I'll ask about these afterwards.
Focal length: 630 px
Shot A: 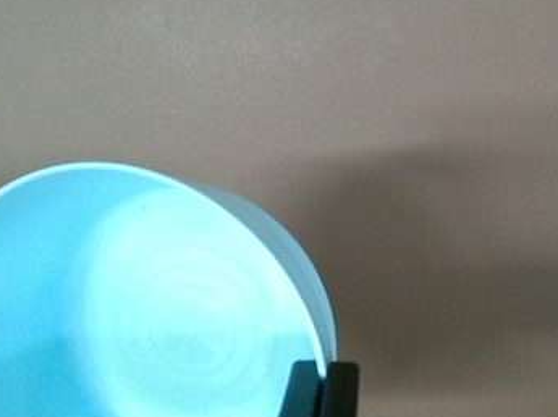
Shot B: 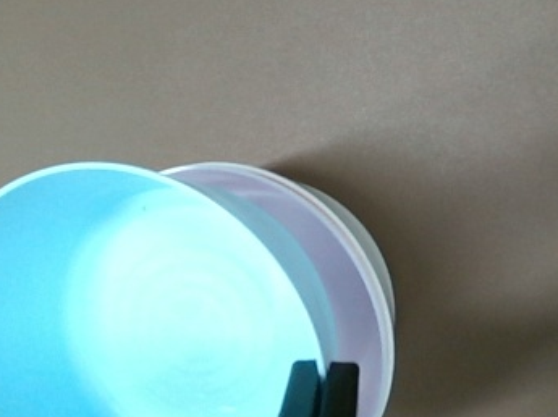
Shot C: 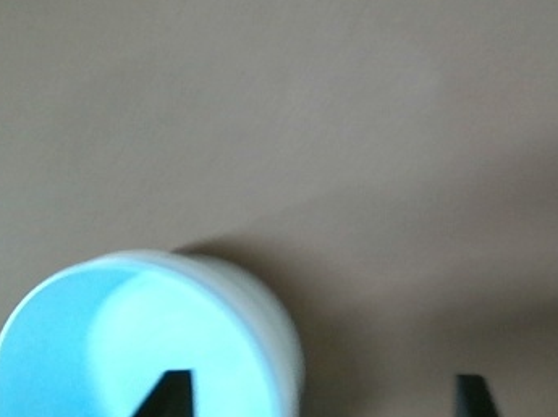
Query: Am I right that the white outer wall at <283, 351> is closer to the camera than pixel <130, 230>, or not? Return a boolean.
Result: True
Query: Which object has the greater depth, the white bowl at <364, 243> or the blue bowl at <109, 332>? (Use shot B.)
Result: The white bowl.
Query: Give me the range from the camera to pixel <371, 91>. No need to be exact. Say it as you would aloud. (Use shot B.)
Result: Twenty-four centimetres.
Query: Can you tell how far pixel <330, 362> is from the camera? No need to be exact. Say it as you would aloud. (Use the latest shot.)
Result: Twenty-eight centimetres.
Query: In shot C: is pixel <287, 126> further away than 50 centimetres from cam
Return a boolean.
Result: False
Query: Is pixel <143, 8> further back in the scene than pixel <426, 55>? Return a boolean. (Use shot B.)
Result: True
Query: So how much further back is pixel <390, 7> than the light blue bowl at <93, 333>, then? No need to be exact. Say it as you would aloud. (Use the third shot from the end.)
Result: Seven centimetres.
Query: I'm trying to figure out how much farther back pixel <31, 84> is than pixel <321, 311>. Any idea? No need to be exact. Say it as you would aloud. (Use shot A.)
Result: Seventeen centimetres.
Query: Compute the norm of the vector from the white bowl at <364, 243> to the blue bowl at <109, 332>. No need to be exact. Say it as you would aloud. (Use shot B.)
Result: Nine centimetres.
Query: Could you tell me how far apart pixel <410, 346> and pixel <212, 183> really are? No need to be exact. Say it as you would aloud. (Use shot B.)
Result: Ten centimetres.
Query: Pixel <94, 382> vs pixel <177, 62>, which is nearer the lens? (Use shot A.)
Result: Pixel <94, 382>.
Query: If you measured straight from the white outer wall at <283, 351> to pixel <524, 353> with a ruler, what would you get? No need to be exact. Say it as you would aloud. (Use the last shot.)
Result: Ten centimetres.
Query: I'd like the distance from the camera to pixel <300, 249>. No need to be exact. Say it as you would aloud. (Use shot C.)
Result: Twenty-eight centimetres.
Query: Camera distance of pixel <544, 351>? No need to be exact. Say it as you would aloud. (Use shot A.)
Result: Twenty-nine centimetres.
